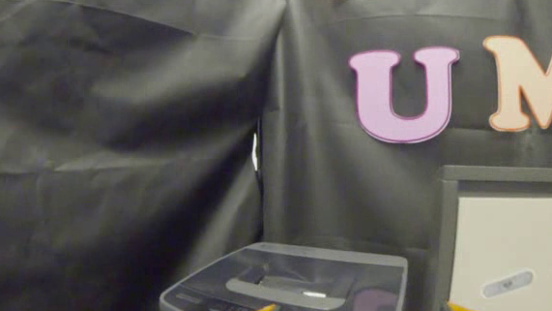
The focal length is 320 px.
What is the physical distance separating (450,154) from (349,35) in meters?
0.50

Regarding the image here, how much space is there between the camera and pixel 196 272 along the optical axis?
54.1 cm

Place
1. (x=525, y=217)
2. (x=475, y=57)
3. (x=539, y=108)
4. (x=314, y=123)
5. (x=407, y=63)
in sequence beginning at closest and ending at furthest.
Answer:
(x=525, y=217) → (x=539, y=108) → (x=475, y=57) → (x=407, y=63) → (x=314, y=123)

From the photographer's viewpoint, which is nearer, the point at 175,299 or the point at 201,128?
the point at 175,299

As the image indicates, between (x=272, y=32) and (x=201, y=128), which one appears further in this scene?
(x=272, y=32)

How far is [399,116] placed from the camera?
0.78 metres

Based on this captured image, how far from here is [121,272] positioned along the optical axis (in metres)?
0.58

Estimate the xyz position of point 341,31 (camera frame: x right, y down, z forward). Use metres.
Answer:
(0.174, -0.434, 0.883)

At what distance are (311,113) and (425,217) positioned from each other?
0.45 meters

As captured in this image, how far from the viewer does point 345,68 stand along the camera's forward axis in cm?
86.7

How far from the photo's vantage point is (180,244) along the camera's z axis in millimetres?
714

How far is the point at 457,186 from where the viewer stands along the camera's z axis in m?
0.24

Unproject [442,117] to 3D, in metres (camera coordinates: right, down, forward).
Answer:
(0.414, -0.118, 0.720)

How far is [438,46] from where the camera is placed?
73.1cm

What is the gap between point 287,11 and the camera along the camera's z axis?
92.8 centimetres

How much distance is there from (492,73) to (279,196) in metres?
0.69

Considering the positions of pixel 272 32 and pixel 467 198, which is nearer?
pixel 467 198

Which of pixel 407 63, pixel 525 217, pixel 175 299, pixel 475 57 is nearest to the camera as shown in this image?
pixel 525 217

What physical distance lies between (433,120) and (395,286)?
1.647 ft

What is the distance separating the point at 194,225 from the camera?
0.75 meters

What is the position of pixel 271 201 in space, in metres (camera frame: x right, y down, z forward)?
(-0.016, 0.144, 0.883)

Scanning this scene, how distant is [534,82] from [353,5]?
0.60 m

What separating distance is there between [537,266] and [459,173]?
13.1 cm
